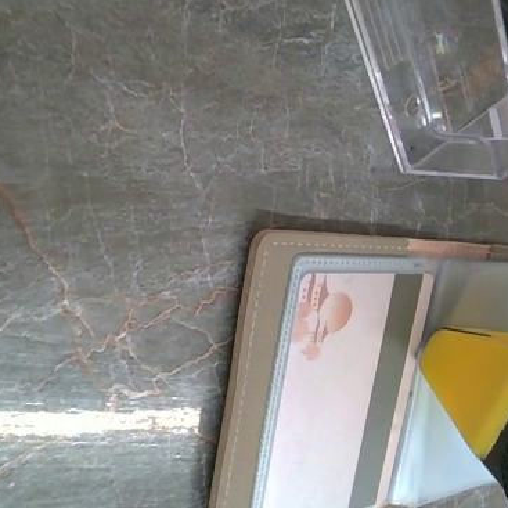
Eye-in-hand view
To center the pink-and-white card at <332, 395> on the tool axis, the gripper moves 3.0 centimeters to the right and 4.6 centimeters down.
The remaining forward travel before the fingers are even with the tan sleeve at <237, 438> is 5.0 centimeters.
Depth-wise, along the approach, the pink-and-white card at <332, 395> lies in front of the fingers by 6.5 centimeters.
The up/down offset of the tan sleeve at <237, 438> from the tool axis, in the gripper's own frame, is 4.9 centimeters down.
